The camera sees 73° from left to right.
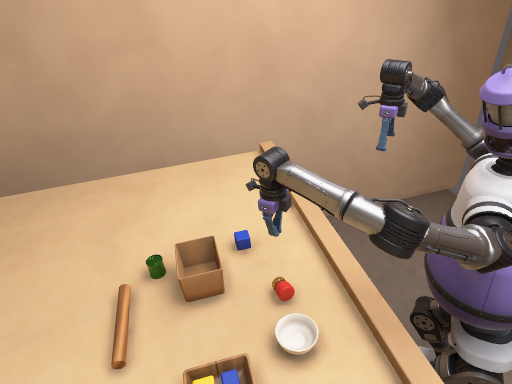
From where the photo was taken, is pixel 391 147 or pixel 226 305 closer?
pixel 226 305

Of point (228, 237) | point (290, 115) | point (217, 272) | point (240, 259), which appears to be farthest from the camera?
point (290, 115)

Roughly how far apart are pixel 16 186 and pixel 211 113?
4.118ft

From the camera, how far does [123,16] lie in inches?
69.75

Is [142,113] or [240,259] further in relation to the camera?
[142,113]

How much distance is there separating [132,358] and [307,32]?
189.1 centimetres

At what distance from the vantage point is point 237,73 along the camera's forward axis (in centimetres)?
206.6

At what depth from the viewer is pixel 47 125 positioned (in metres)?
1.95

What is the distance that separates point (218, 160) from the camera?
178.9 cm

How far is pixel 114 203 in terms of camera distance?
1.52 meters

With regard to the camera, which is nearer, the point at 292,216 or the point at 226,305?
the point at 226,305

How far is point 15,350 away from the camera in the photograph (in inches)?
37.42

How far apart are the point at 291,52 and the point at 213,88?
0.52 meters

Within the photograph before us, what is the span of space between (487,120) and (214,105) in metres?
1.54

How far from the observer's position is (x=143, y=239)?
1.30m

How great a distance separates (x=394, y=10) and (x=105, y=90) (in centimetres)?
177.2

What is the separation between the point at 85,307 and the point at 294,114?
1702mm

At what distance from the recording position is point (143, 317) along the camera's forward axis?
101.1 cm

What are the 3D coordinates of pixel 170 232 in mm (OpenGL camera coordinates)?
(-328, -155, -1328)

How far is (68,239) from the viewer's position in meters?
1.34

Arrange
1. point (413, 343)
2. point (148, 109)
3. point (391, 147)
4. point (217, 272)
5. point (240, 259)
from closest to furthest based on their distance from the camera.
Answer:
1. point (413, 343)
2. point (217, 272)
3. point (240, 259)
4. point (148, 109)
5. point (391, 147)

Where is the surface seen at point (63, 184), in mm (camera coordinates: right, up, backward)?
(-1198, 47, -2156)

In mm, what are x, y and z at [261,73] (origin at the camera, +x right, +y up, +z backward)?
(33, 719, -2102)
